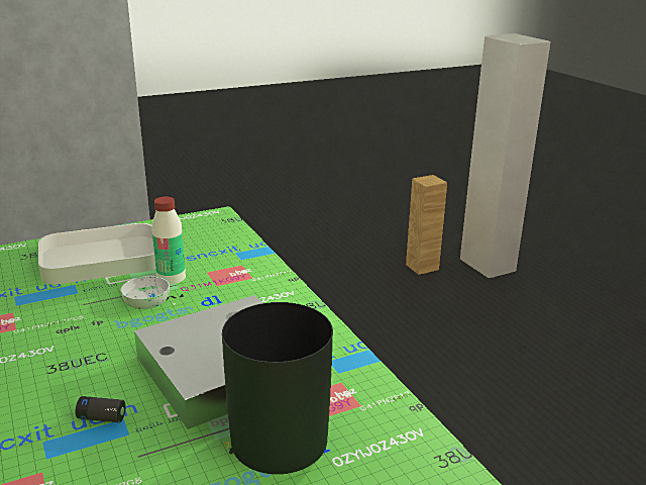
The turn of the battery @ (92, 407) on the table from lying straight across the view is 7 deg.
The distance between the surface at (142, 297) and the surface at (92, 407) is 0.281 meters.
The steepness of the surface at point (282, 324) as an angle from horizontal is 89 deg.
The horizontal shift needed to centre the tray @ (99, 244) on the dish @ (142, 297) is 0.169 meters.
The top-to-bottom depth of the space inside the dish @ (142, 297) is 0.015 meters.
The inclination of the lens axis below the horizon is 25 deg.
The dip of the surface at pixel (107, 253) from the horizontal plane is 0 deg.
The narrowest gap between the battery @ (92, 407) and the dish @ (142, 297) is 0.225 meters.
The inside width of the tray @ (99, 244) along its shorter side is 0.132 meters.
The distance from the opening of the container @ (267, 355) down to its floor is 0.141 meters.
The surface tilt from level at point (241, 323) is 90 deg.
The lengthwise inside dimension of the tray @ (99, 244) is 0.186 meters.
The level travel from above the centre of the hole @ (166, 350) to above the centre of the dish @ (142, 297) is 0.214 meters.
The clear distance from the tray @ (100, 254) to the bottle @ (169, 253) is 0.020 meters.
